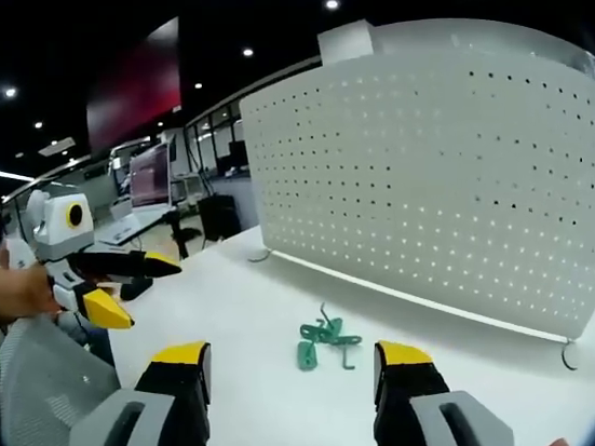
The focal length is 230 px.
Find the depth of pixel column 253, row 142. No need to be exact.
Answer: roughly 18 inches
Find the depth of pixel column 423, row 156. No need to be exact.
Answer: roughly 10 inches
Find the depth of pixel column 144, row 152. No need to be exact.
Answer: roughly 29 inches
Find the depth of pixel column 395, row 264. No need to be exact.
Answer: roughly 13 inches
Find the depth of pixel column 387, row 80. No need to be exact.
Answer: roughly 9 inches
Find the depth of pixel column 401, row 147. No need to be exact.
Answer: roughly 10 inches
